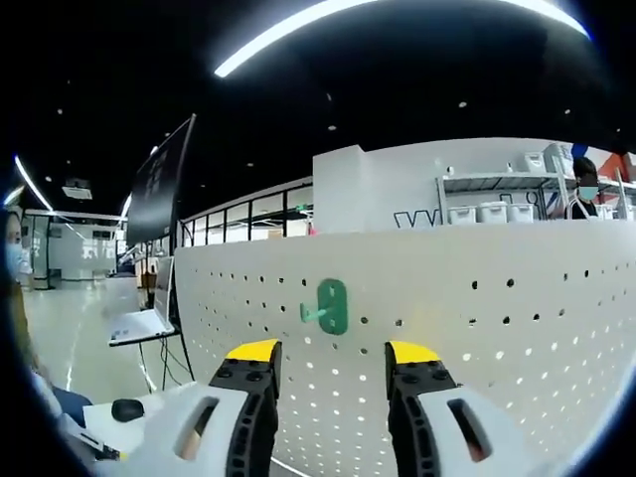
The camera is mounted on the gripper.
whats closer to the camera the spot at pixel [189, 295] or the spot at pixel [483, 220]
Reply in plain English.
Looks like the spot at pixel [189, 295].
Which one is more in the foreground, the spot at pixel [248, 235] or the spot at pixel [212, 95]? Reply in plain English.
Looks like the spot at pixel [212, 95].
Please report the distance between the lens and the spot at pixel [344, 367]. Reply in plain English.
Roughly 0.5ft from the viewpoint.
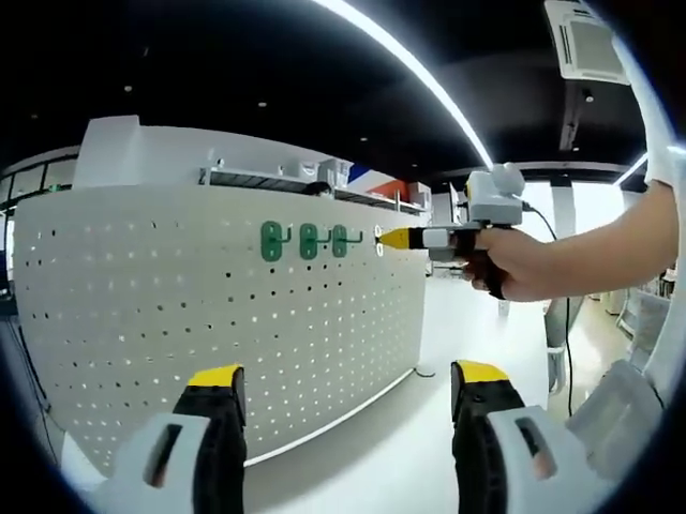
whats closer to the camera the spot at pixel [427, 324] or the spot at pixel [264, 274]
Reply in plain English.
Looks like the spot at pixel [264, 274].
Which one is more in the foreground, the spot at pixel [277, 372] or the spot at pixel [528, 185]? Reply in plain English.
Looks like the spot at pixel [277, 372].
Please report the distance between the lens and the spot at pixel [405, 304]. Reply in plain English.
Roughly 1.5ft from the viewpoint.
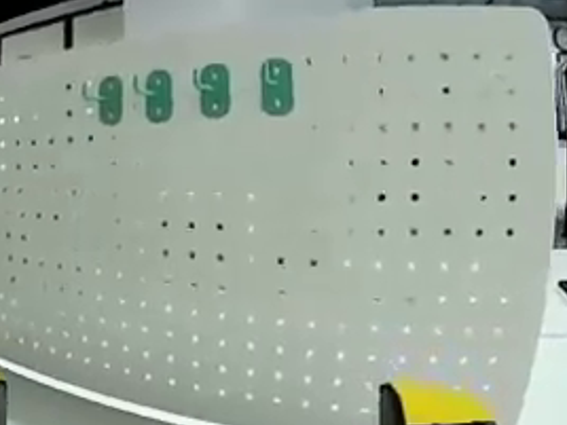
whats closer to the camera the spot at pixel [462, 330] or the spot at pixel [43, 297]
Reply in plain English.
Looks like the spot at pixel [462, 330].
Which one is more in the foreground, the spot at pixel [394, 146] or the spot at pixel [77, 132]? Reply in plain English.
Looks like the spot at pixel [394, 146].
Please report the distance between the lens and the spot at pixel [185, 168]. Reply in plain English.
Roughly 1.2ft from the viewpoint.
